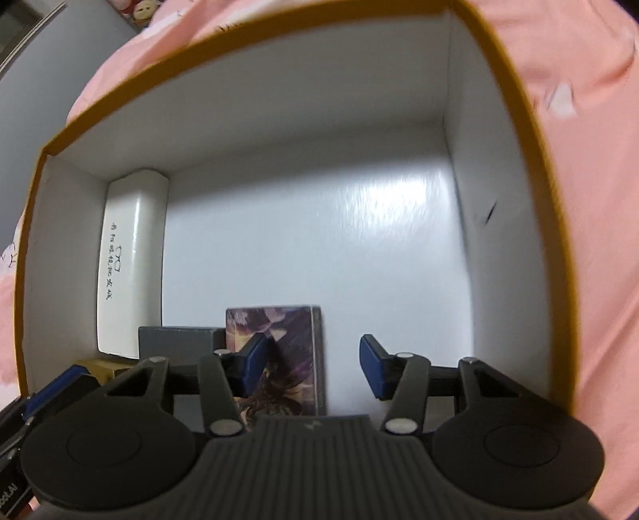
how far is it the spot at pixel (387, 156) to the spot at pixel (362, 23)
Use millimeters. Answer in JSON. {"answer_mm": 105}
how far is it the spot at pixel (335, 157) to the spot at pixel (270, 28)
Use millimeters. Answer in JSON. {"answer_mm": 112}
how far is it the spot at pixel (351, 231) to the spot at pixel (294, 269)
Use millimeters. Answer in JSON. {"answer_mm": 47}
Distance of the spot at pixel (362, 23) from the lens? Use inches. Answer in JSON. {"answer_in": 4.1}
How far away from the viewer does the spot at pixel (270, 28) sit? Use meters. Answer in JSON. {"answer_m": 0.108}
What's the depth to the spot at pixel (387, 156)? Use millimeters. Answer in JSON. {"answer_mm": 199}
